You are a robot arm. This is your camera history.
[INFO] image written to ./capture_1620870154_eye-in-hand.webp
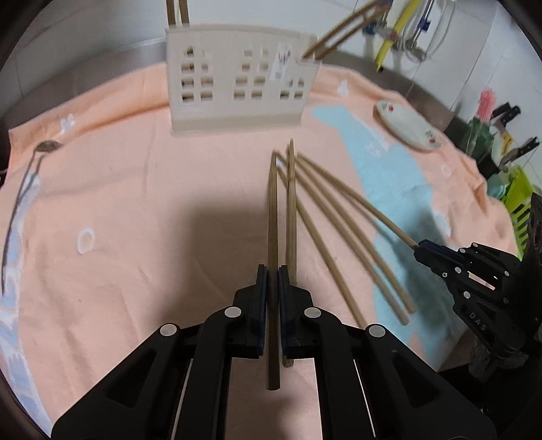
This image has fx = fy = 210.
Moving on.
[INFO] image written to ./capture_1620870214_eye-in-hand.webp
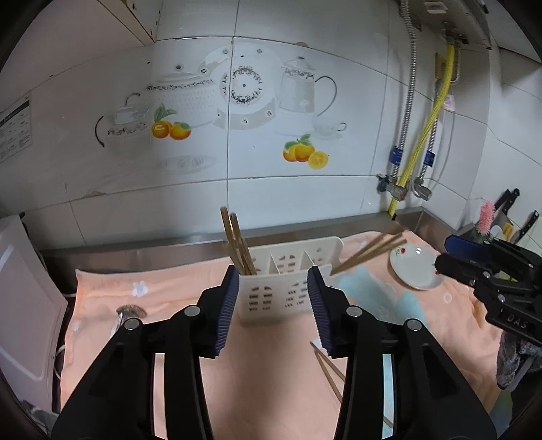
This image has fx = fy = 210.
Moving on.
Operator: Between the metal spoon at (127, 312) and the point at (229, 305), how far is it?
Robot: 0.347 m
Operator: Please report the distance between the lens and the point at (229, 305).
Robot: 0.093 m
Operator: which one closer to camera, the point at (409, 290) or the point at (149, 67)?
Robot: the point at (149, 67)
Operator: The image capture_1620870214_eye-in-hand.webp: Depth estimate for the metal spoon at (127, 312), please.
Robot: 0.290 m
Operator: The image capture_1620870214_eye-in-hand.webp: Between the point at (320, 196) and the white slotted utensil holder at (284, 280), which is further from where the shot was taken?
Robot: the point at (320, 196)
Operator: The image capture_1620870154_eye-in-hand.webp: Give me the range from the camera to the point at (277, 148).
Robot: 0.254 m
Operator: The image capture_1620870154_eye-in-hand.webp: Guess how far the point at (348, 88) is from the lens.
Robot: 0.389 m
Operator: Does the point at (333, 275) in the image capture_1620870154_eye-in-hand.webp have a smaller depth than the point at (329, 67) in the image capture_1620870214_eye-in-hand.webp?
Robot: yep
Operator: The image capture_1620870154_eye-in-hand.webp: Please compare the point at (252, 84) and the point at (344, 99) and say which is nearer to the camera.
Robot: the point at (252, 84)
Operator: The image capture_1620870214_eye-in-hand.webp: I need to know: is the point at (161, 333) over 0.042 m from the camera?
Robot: yep
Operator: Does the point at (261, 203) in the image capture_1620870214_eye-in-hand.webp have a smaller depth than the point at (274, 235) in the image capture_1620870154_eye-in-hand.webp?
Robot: nope
